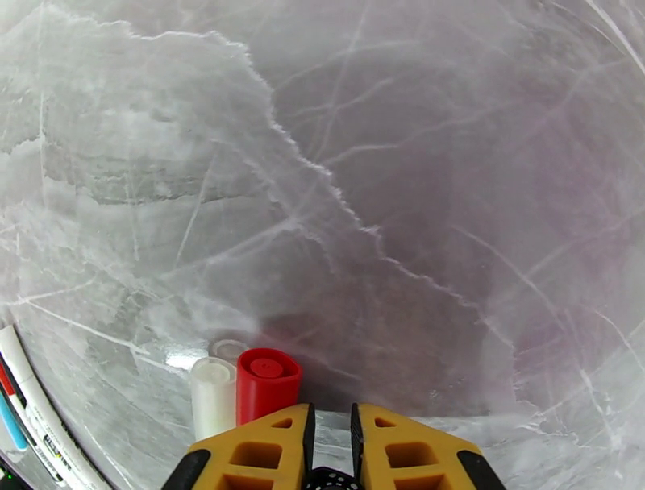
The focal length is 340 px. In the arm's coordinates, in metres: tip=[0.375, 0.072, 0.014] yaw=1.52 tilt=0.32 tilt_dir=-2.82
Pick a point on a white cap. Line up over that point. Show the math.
White cap: pixel (214, 375)
Spot straight below the gripper: (339, 416)
Error right in the picture ≈ -0.039 m
Error up in the picture ≈ 0.009 m
Picture right, in the arm's axes = (cos(yaw), sin(yaw)) = (cos(1.52), sin(1.52)) = (0.051, 0.999)
Picture up, in the arm's axes = (-sin(yaw), cos(yaw)) = (-0.999, 0.051)
Move = error right × picture right + error up × picture up = -0.039 × (0.051, 0.999) + 0.009 × (-0.999, 0.051) = (-0.011, -0.039) m
Goal = tip + move = (0.375, 0.072) + (-0.011, -0.039) = (0.364, 0.033) m
Length of the move = √((-0.011)² + (-0.039)²) = 0.041 m
Lined up already (within 0.02 m)? 0.041 ≥ 0.02, so no
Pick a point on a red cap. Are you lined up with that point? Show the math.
Red cap: pixel (269, 376)
Spot straight below the gripper: (339, 416)
Error right in the picture ≈ -0.018 m
Error up in the picture ≈ 0.016 m
Picture right, in the arm's axes = (cos(yaw), sin(yaw)) = (cos(1.52), sin(1.52)) = (0.051, 0.999)
Picture up, in the arm's axes = (-sin(yaw), cos(yaw)) = (-0.999, 0.051)
Move = error right × picture right + error up × picture up = -0.018 × (0.051, 0.999) + 0.016 × (-0.999, 0.051) = (-0.017, -0.017) m
Goal = tip + move = (0.375, 0.072) + (-0.017, -0.017) = (0.358, 0.055) m
Length of the move = √((-0.017)² + (-0.017)²) = 0.024 m
Lined up (within 0.02 m)? 0.024 ≥ 0.02, so no
